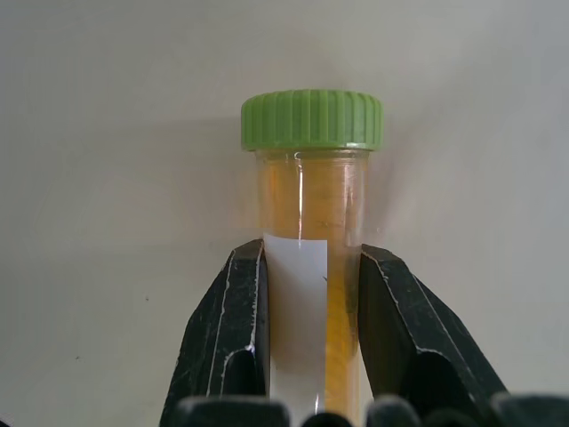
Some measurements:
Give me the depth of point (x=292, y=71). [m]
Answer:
Approx. 0.108 meters.
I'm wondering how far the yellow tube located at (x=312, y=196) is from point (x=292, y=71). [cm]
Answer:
Approx. 5.0 centimeters.
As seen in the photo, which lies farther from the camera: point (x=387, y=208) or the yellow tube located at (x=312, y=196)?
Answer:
Point (x=387, y=208).
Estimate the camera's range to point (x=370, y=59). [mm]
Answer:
Approx. 108 millimeters.
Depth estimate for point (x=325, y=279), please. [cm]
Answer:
Approx. 8.0 centimeters.
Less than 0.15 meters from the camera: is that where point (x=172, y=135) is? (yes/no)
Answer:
Yes.
